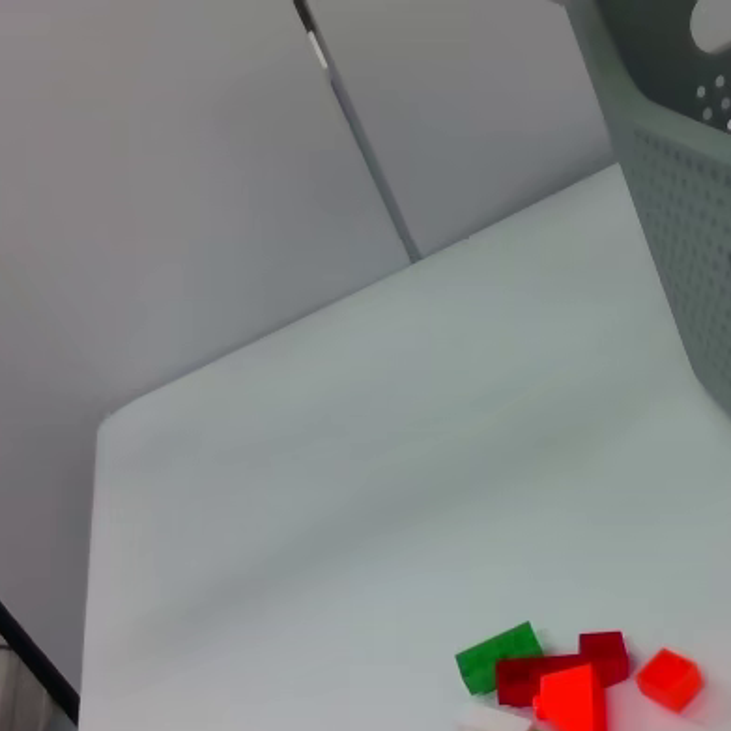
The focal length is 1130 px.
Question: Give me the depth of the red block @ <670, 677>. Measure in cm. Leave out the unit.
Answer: 38.3

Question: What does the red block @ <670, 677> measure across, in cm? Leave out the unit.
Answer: 1.9

